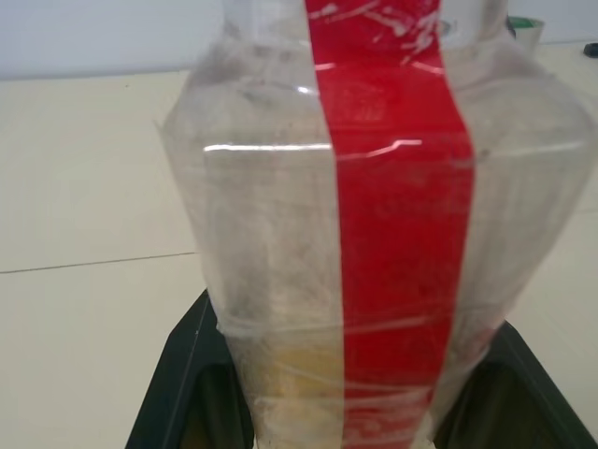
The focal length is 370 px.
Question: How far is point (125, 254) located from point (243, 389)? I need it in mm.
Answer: approximately 199 mm

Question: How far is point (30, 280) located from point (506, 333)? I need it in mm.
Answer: approximately 254 mm

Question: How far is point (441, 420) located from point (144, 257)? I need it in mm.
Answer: approximately 207 mm

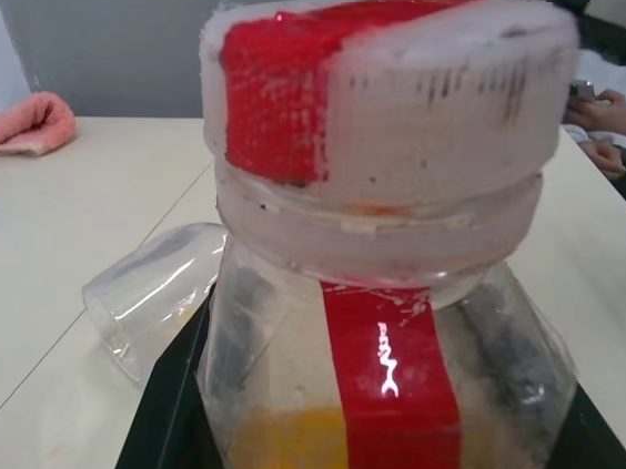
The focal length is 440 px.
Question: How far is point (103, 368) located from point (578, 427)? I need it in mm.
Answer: approximately 239 mm

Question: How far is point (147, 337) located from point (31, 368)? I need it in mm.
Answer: approximately 84 mm

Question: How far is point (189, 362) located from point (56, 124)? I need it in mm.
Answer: approximately 590 mm

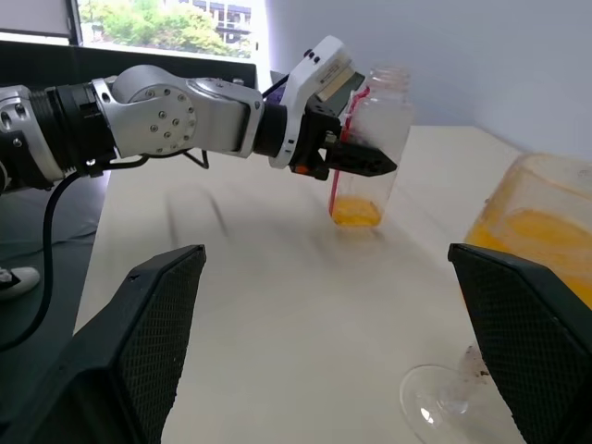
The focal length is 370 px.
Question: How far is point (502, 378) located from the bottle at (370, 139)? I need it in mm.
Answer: approximately 281 mm

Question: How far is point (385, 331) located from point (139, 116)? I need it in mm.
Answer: approximately 249 mm

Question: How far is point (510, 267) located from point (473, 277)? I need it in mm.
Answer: approximately 15 mm

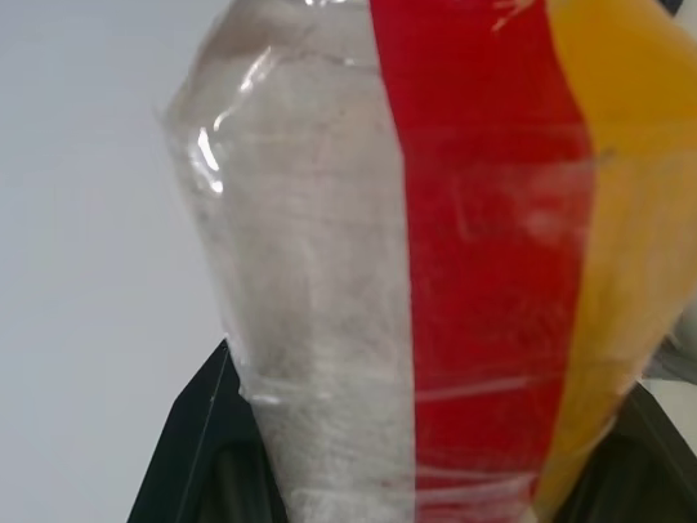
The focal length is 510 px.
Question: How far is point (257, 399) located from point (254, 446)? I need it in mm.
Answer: approximately 6 mm

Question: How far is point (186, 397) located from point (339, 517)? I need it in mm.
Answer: approximately 25 mm

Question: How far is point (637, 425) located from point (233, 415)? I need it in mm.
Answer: approximately 52 mm

